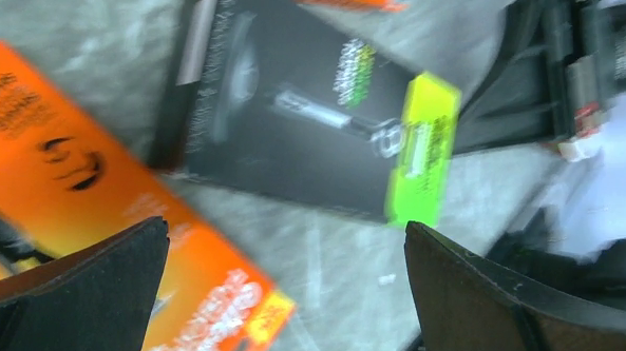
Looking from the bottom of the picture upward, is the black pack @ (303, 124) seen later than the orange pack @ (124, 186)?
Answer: Yes
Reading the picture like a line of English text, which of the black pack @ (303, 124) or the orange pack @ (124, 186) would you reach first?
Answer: The orange pack
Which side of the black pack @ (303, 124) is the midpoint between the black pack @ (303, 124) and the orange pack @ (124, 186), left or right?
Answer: Left
